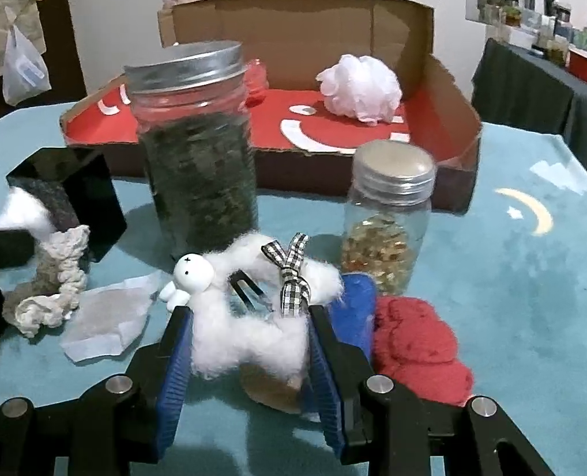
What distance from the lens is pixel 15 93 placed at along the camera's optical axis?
96.5cm

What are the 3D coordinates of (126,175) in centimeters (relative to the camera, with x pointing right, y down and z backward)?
(-14.7, -5.5, -28.8)

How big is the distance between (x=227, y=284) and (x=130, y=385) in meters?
0.053

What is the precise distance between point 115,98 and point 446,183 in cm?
33.9

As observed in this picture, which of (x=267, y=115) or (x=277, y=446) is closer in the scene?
(x=277, y=446)

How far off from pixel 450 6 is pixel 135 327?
1.359 metres

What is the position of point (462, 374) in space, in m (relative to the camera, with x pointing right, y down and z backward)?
(0.069, 0.055, -0.124)

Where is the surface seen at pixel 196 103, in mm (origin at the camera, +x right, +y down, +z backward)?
(-38, -54, -131)

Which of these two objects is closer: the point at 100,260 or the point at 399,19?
the point at 100,260

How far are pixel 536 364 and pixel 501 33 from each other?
1279mm

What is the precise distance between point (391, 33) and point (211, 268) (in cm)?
40.3

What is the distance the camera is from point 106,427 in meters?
0.056

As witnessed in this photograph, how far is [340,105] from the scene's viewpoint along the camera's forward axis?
358 millimetres

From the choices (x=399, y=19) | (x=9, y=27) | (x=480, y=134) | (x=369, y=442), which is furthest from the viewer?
(x=9, y=27)

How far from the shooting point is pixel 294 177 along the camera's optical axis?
0.252 meters

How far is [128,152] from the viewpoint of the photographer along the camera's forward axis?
26.0 cm

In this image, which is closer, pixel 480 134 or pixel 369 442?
pixel 369 442

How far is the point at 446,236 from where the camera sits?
0.230 meters

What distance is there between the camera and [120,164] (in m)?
0.275

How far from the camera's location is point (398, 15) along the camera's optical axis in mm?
363

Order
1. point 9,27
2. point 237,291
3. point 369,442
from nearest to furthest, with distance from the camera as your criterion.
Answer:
point 369,442
point 237,291
point 9,27

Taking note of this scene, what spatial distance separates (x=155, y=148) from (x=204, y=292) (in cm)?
7.2

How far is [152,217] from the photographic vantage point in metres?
0.244
